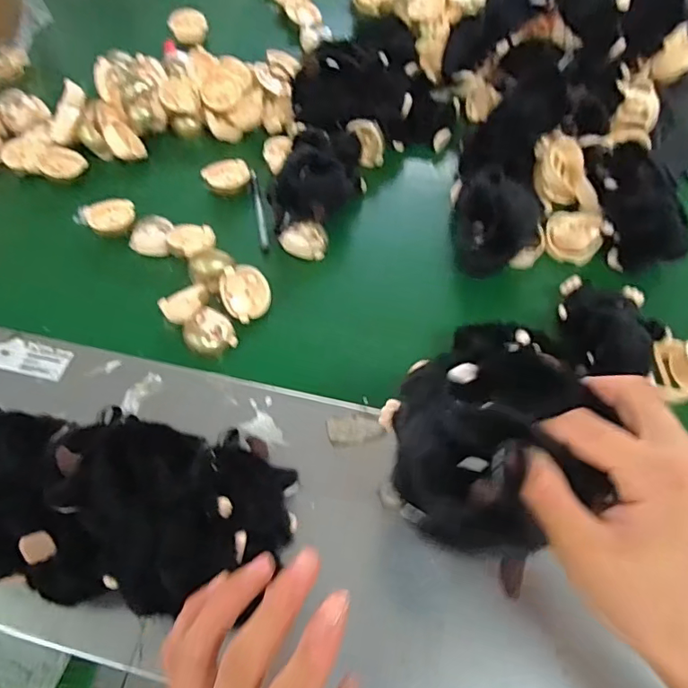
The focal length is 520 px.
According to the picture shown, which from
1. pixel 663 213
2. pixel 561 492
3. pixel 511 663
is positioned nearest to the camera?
pixel 561 492

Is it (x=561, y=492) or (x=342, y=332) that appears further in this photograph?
(x=342, y=332)

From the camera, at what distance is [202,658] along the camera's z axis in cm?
21.3

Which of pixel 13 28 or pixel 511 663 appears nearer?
pixel 511 663

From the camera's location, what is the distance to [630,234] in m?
0.530

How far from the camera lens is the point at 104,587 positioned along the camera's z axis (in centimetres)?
33.0

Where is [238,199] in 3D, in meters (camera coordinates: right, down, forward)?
(-0.126, -0.166, 0.643)

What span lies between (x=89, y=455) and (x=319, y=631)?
0.784 feet

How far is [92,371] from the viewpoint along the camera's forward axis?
471 millimetres

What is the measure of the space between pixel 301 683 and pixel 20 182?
0.660m

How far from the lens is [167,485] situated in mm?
343

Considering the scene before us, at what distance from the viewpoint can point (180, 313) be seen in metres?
0.514

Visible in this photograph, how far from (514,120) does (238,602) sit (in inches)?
21.86

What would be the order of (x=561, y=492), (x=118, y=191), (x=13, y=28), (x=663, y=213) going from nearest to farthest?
(x=561, y=492), (x=663, y=213), (x=118, y=191), (x=13, y=28)

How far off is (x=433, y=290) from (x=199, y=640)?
44.2 cm

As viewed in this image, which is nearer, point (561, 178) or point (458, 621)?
point (458, 621)

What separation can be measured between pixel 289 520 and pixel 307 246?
0.986 ft

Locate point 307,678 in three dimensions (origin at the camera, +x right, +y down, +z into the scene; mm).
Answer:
(-15, 134, 192)

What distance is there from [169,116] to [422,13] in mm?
369

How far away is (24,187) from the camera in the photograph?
640mm

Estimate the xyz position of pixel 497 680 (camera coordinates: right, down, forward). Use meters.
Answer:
(0.105, 0.230, 0.328)

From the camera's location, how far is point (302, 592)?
0.711ft

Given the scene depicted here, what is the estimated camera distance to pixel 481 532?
24.6 cm
